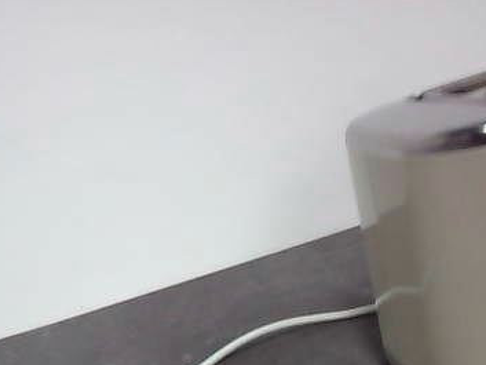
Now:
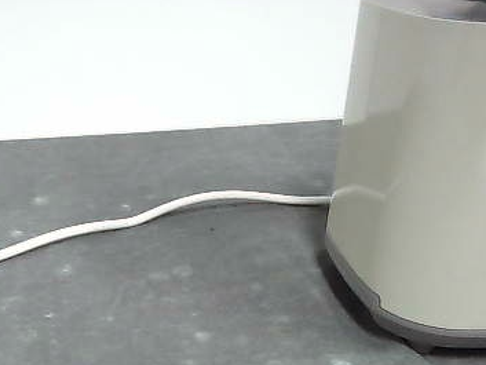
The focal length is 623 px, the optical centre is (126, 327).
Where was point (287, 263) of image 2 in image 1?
out of view
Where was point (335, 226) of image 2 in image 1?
[387, 334]
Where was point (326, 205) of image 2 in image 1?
[375, 314]
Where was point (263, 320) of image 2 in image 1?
out of view
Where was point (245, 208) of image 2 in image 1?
[301, 333]
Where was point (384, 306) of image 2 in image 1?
out of view
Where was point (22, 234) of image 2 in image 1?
out of view
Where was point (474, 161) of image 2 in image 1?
out of view
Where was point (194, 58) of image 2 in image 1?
[220, 206]
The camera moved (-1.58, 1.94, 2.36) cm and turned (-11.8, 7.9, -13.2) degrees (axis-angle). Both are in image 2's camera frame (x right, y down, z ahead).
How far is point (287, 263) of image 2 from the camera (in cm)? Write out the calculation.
Match in image 1: out of view, so can't triangulate
Depth by eye ~ 44.2 cm
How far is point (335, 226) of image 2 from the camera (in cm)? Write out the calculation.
Match in image 1: (387, 334)
Lens distortion: small
Corrected for the turn = (387, 334) rotated by (11.8, -7.9, 13.2) degrees = (300, 256)
Shift in x = 300 - 335 = -35 px
Pixels from centre = 300 - 126 = 174 px
Depth = (focal length * move right - pixels from centre * move ahead) / shift = (623 * (-1.58) - 174 * 2.36) / (-35) = (-984.34 - 410.64) / (-35) = -1394.98 / (-35) = 39.9 cm
